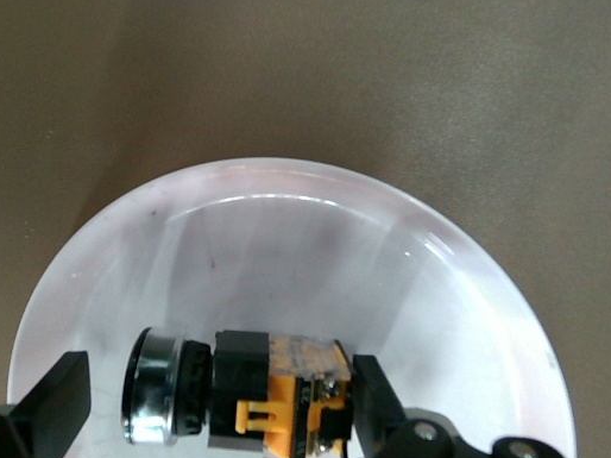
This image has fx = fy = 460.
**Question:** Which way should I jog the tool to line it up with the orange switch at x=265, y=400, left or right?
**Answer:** right

